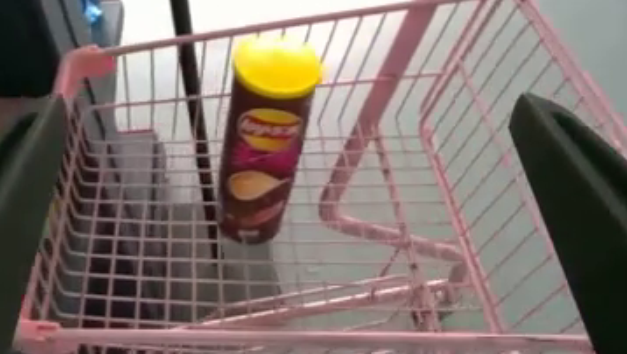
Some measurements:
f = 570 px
(1) Along the viewing direction, how far away is the spot at (77, 86)?
[a] 527mm [b] 838mm
Solution: a
(2) Along the viewing direction, how far away is the spot at (253, 162)?
[a] 227mm [b] 108mm [c] 51mm [d] 478mm
Solution: d
(3) Along the viewing direction, how far away is the spot at (256, 118)?
[a] 696mm [b] 275mm [c] 173mm [d] 438mm
Solution: d
(4) Along the viewing direction, how far away is the spot at (239, 139)?
[a] 115mm [b] 230mm [c] 460mm
Solution: c
(5) Along the viewing direction, how far away is the spot at (244, 204)?
[a] 886mm [b] 516mm
Solution: b
(6) Along the viewing direction, how far away is the spot at (594, 13)?
[a] 387mm [b] 841mm [c] 179mm [d] 1825mm
Solution: d
